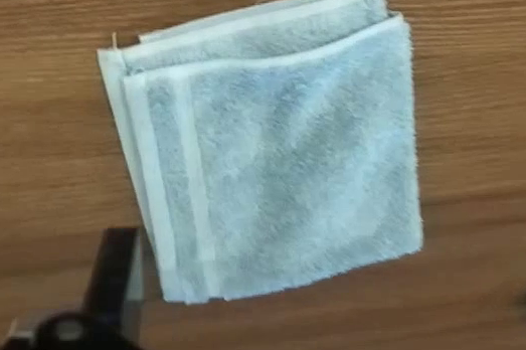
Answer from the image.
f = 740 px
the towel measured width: 0.181 m.
